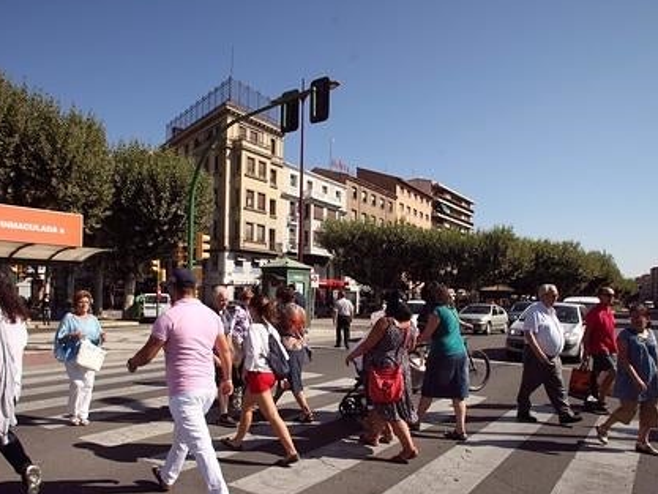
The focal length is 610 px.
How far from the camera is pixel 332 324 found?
32.5 meters

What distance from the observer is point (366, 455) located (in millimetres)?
6057

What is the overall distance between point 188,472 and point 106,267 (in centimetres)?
3106

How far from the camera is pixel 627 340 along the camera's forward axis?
6.55 meters

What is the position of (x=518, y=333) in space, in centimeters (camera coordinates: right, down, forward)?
(480, 221, 1586)

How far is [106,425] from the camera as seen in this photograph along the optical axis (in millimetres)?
7019

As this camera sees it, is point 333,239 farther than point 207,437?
Yes

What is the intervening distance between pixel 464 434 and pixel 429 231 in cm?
4293

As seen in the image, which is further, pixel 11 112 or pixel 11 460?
pixel 11 112

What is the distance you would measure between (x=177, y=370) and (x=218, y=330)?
0.46 metres

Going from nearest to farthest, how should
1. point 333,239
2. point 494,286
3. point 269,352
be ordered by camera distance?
point 269,352, point 333,239, point 494,286

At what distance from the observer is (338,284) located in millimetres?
48873

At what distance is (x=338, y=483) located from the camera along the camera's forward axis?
5.13 metres

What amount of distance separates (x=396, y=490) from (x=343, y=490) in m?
0.45

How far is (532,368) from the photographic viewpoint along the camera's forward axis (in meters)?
7.69

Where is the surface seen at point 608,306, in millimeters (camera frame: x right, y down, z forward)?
(3907, 844, 8821)

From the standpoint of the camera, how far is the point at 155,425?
707 centimetres

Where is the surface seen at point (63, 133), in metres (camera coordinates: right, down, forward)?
(-9.44, -4.04, 21.30)

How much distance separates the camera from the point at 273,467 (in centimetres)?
549

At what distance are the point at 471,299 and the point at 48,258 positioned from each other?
176 feet

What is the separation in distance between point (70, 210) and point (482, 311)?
17865 millimetres

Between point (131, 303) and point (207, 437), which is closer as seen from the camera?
point (207, 437)

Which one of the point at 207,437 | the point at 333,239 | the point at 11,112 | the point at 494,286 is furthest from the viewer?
the point at 494,286
